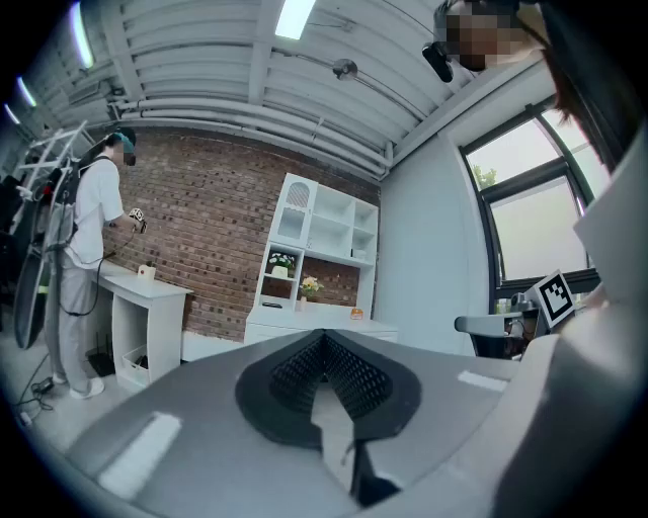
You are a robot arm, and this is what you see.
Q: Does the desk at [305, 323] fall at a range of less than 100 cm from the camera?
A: yes
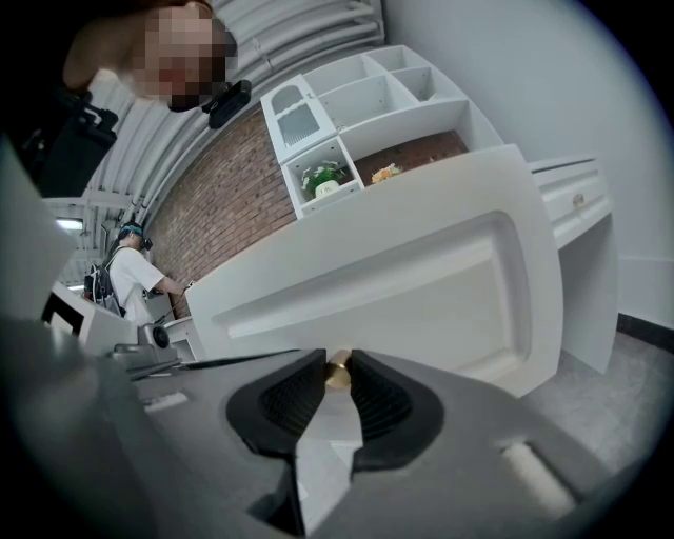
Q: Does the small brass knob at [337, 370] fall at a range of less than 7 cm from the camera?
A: no
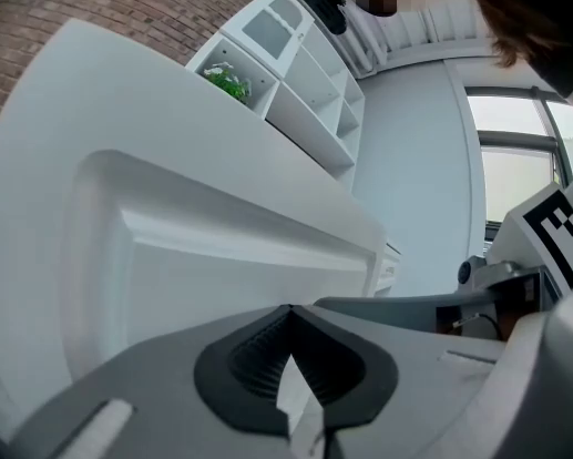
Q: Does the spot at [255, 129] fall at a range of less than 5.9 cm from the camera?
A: no
